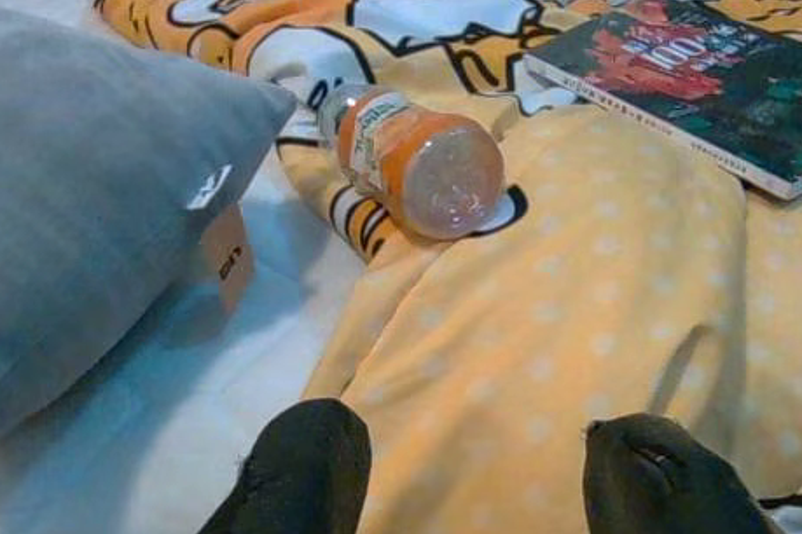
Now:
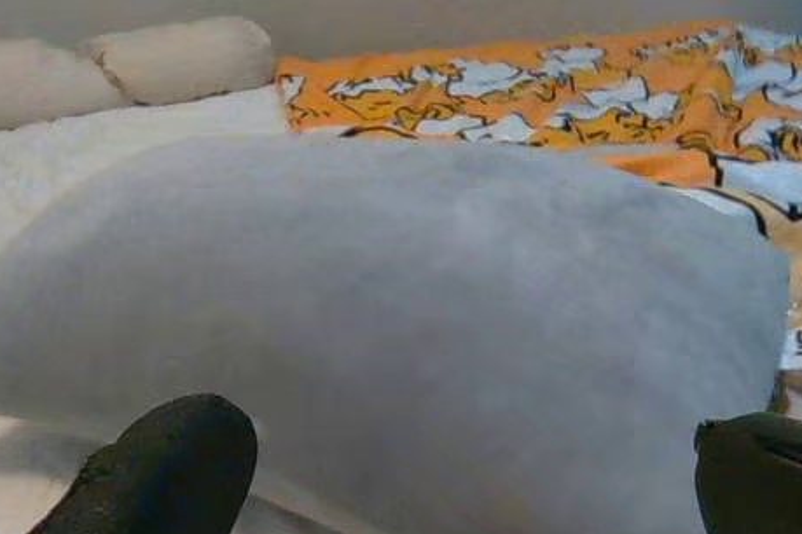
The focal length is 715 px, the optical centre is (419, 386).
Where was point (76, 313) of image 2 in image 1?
out of view
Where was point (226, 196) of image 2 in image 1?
out of view
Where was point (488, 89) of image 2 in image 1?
out of view
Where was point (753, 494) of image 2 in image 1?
on the gripper
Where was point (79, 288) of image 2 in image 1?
out of view
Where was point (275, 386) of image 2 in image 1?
out of view
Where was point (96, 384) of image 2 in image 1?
out of view
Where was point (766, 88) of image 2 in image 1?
out of view
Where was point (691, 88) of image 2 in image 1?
out of view
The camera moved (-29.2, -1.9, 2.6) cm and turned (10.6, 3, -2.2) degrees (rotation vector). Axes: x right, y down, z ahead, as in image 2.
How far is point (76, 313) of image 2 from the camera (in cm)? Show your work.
Same point in image 1: out of view, so can't triangulate
Depth by eye ≈ 32.3 cm
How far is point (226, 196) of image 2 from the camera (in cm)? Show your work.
Same point in image 1: out of view, so can't triangulate
Depth by eye ≈ 32.0 cm
